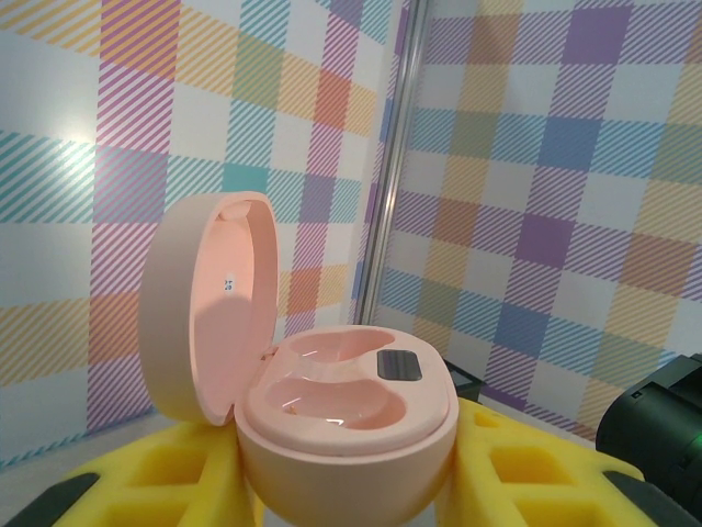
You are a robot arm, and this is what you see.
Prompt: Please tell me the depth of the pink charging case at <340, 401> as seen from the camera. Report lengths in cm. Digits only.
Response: 7.6

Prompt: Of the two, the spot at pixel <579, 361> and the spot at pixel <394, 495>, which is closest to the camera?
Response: spot at pixel <394, 495>

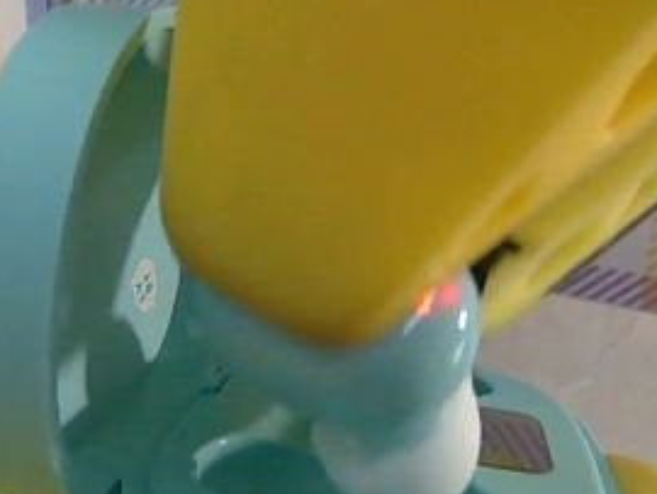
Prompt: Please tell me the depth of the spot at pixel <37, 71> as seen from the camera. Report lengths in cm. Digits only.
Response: 6.2

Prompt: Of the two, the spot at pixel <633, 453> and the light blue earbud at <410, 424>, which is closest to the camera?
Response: light blue earbud at <410, 424>

